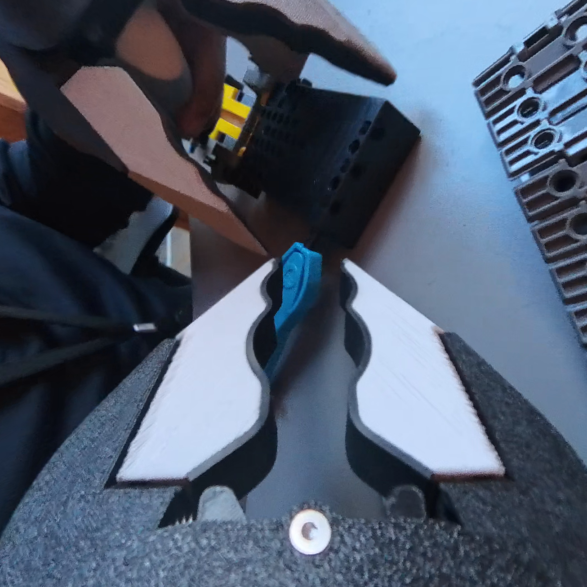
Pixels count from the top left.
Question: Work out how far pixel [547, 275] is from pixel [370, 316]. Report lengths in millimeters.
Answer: 52 millimeters

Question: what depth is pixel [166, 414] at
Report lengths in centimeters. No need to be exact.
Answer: 7 centimeters

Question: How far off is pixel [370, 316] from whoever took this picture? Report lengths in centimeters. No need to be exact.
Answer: 10 centimeters

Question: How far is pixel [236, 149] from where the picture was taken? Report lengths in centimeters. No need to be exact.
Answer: 23 centimeters

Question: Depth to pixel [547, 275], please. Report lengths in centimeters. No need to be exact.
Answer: 10 centimeters

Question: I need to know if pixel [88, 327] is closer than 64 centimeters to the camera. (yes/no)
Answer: yes

